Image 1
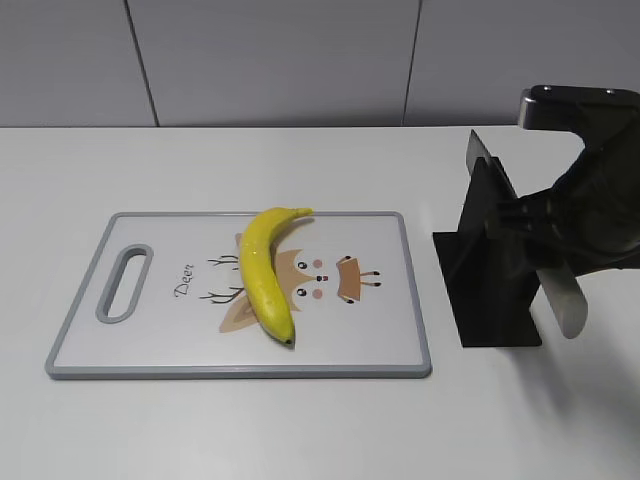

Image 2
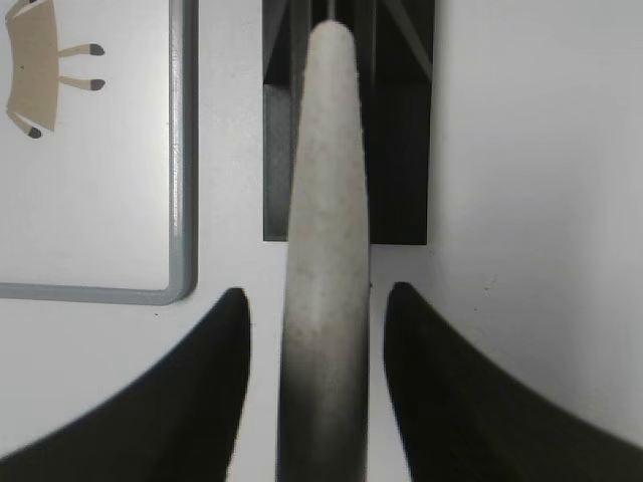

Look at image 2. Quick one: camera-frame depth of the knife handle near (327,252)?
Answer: 9.8cm.
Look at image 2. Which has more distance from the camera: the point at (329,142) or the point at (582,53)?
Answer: The point at (582,53).
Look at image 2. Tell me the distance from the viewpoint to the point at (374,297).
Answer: 24.1cm.
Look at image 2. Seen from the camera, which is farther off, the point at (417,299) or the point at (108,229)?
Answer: The point at (108,229).
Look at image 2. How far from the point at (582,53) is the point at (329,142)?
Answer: 17.7cm.
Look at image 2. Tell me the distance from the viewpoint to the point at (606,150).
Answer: 22.6cm.
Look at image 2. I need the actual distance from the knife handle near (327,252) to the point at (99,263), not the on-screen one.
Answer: 18.2cm.
